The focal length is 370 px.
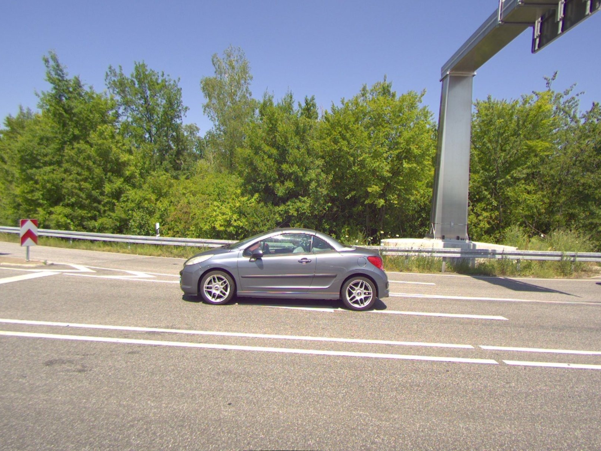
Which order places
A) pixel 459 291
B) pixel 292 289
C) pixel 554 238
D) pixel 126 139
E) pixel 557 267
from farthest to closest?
pixel 126 139
pixel 554 238
pixel 557 267
pixel 459 291
pixel 292 289

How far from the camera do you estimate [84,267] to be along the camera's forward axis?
10.7 m

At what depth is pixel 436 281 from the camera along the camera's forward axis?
35.3 feet

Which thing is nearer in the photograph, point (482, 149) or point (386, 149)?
point (386, 149)

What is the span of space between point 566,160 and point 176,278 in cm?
2087

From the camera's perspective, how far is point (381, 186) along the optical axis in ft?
59.6

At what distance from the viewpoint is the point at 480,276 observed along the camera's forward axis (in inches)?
486

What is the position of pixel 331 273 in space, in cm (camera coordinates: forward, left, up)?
(654, -53, -81)

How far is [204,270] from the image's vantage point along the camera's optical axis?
6476 mm

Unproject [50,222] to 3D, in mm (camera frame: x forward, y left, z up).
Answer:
(18924, 13201, 143)

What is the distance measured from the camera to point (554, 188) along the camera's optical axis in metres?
20.7

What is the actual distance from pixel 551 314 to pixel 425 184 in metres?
15.9

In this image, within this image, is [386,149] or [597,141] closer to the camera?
[386,149]

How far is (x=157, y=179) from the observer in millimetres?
20001

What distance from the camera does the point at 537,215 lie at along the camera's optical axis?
836 inches

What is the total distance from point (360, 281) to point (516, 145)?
16.8 meters

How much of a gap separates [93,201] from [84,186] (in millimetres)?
1627

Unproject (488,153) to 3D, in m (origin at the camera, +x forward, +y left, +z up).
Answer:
(19.71, -9.75, 3.57)

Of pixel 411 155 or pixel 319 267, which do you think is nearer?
pixel 319 267

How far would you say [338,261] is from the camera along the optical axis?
662cm

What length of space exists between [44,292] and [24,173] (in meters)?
18.4

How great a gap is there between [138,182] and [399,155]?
1339 centimetres

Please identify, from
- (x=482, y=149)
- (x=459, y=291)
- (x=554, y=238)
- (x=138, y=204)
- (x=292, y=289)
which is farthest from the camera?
(x=482, y=149)
